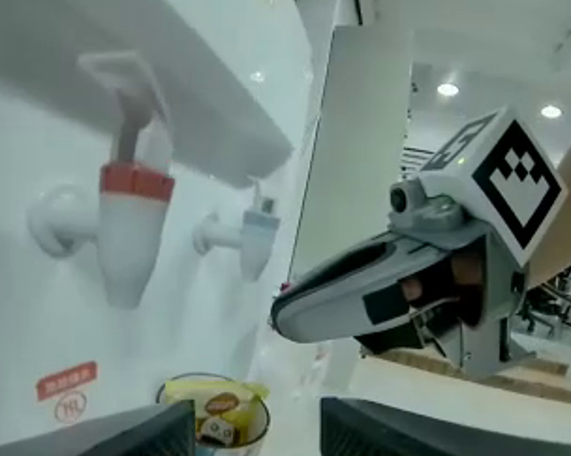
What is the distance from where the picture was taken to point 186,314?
0.608 ft

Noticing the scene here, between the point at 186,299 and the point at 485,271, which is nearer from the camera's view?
the point at 485,271

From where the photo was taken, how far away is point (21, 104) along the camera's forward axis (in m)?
0.071

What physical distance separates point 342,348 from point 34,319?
145.2 centimetres

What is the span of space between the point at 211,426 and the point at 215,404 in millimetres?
16

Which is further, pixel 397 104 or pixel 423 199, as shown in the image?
pixel 397 104

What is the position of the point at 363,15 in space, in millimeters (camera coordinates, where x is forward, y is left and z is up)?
(2394, -757, 2004)

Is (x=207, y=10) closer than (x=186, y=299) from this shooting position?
Yes

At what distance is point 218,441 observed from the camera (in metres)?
0.149

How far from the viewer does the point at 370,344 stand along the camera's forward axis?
0.612 ft

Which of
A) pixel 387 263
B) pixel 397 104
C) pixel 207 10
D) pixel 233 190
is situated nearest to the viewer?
pixel 207 10

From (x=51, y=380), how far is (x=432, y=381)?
2151 mm

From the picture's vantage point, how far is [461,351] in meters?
0.157

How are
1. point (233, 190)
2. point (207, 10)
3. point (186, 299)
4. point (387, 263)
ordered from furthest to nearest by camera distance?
1. point (233, 190)
2. point (186, 299)
3. point (387, 263)
4. point (207, 10)

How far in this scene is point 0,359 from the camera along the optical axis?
0.228 feet

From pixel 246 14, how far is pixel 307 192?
4.362 ft

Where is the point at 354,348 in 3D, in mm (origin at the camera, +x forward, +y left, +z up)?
(1351, -359, -603)

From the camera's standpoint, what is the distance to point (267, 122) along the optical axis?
0.682ft

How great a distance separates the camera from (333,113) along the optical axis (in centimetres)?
147.7

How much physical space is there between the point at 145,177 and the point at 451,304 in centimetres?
17.1

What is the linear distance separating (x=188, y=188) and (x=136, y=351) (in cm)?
10.7

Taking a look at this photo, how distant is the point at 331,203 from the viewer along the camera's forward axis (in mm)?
1428

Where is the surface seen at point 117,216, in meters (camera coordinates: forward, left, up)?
(0.074, 0.048, 0.004)
